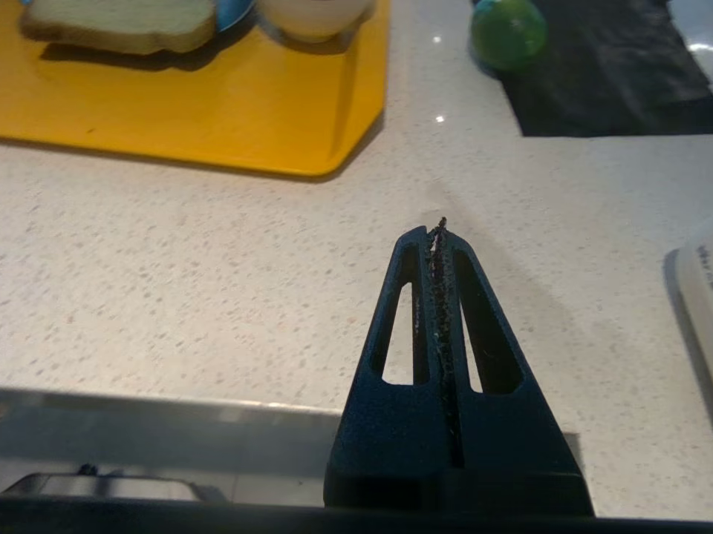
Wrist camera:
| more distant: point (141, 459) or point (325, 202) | Point (141, 459) |
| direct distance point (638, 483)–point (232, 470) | 916 mm |
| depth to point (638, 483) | 279 mm |
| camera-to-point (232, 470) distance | 1025 mm |
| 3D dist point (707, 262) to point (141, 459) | 1075 mm |
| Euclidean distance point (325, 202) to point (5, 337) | 219 mm |
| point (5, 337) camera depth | 290 mm |
